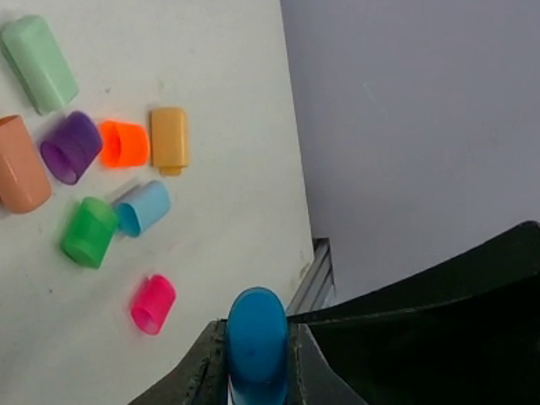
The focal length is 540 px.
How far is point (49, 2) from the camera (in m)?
0.27
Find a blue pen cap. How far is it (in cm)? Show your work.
Location: (145, 203)
Edges: (129, 191), (154, 222)
Size in pixels = √((154 − 129)² + (222 − 191)²) = 40 px
Real size ≈ 2.4 cm
Distance = focal length × real size ÷ size in pixels = 540 × 2.4 ÷ 40 = 32.4 cm
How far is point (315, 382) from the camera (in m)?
0.10
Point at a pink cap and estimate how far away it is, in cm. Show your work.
Location: (155, 297)
Edges: (139, 328), (165, 277)
Size in pixels = √((165 − 139)² + (328 − 277)²) = 57 px
Real size ≈ 3.6 cm
Distance = focal length × real size ÷ size in pixels = 540 × 3.6 ÷ 57 = 34.1 cm
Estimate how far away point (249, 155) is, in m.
0.53
